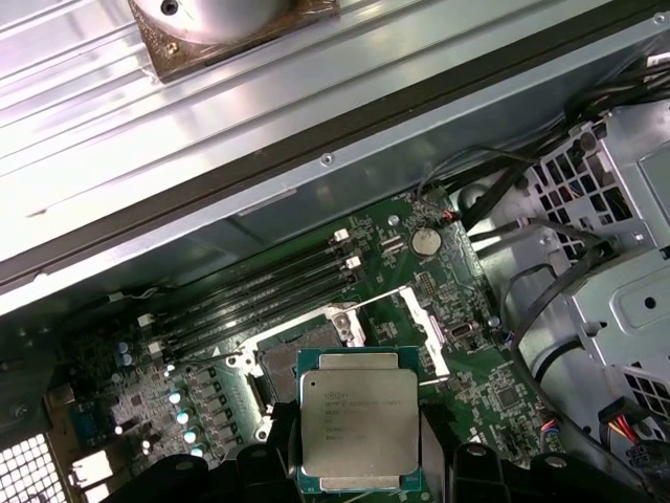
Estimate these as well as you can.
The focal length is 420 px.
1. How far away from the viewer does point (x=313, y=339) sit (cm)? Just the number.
29.1
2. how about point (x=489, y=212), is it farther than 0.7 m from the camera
No
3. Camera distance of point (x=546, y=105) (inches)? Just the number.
8.7
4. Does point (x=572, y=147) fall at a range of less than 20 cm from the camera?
No
